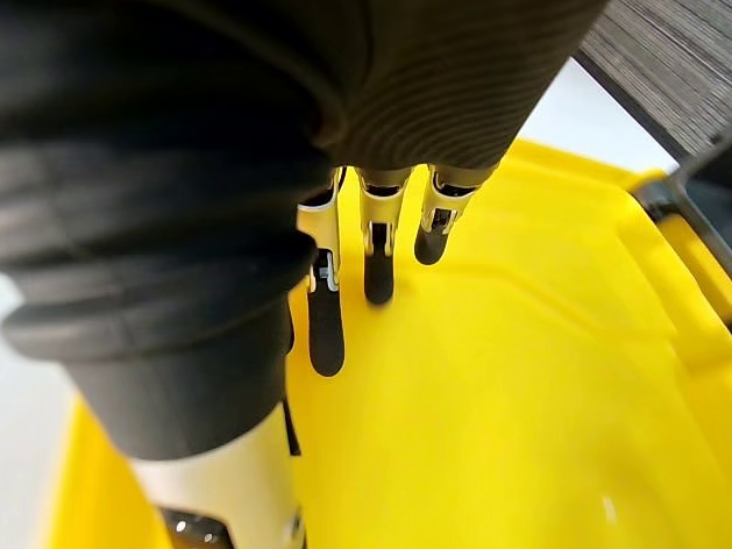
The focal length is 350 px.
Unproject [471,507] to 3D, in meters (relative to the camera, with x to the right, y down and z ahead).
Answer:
(0.045, 0.100, 0.147)

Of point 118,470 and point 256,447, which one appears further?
point 118,470

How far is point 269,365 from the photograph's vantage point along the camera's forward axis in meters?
0.063

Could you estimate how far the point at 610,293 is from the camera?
9.74 inches

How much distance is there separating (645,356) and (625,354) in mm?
17

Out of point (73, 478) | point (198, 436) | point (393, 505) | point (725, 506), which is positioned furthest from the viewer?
point (725, 506)

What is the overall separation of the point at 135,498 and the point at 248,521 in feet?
0.232

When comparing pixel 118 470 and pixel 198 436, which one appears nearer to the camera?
pixel 198 436

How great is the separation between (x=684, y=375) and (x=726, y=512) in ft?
0.261

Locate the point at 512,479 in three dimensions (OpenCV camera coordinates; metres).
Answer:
(0.067, 0.094, 0.159)

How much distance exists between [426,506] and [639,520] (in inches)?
4.37

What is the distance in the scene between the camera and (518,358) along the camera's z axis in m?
0.196

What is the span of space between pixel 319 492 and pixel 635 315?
0.777 ft

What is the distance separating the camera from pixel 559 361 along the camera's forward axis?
20.4 centimetres

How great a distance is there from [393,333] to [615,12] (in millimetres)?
826

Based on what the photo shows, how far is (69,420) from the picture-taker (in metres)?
0.121

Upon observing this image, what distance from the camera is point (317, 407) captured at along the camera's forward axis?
149 mm

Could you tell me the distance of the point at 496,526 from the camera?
5.75 inches

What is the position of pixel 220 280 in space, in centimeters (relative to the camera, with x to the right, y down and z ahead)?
(-2.1, 0.1, 5.0)

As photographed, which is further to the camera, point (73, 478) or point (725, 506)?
point (725, 506)

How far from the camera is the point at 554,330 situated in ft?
0.702

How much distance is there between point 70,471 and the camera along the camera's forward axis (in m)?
0.104

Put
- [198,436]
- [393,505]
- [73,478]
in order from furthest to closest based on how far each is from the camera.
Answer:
[393,505] → [73,478] → [198,436]
